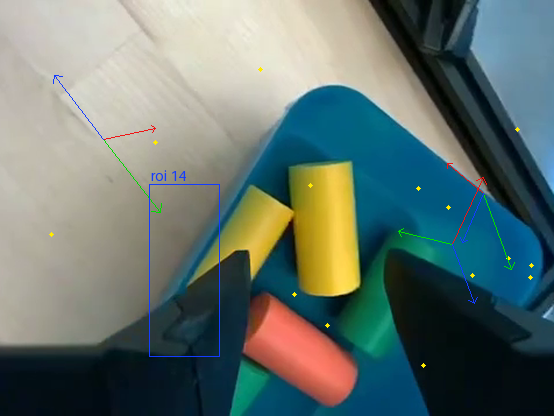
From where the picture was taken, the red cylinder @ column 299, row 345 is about 176 millimeters away.
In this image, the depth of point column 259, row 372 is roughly 179 millimeters.
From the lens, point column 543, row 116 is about 228 millimeters away.
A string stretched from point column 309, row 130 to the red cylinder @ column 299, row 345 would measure 104 millimeters.
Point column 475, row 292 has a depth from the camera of 77 millimeters.
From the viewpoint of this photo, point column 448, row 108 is 208 millimeters away.
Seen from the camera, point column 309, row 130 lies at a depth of 189 millimeters.
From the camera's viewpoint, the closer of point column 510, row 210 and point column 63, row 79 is point column 63, row 79.
